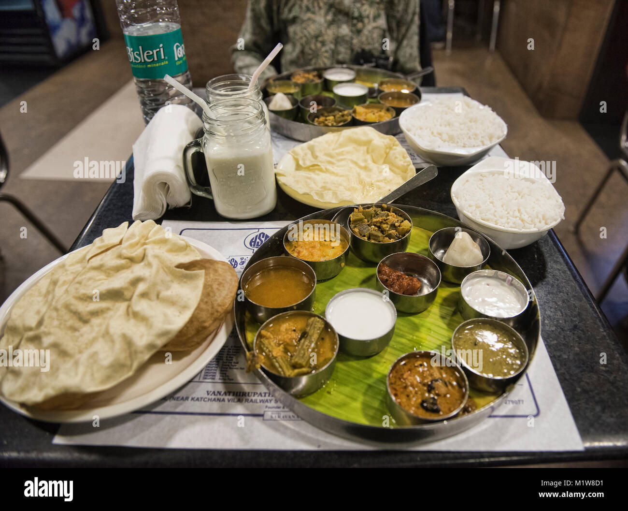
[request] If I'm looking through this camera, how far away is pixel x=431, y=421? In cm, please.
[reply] 45.3 cm
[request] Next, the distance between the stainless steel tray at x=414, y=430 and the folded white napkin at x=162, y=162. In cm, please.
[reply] 41.7 cm
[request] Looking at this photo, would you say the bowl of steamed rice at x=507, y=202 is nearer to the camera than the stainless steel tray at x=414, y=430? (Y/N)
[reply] N
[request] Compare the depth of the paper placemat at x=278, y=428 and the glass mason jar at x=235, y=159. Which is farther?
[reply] the glass mason jar
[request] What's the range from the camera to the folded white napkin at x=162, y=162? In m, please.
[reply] 0.656 m
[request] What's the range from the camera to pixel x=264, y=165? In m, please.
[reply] 0.640 m
